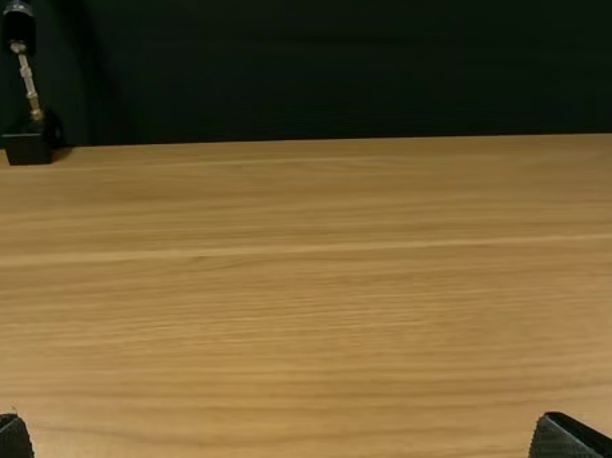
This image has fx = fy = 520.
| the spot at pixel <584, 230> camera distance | 458mm. |
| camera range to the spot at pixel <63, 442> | 255mm. |
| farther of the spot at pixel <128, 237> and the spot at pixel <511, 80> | The spot at pixel <511, 80>. |
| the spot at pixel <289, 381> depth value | 297mm. |
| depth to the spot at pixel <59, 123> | 595mm. |
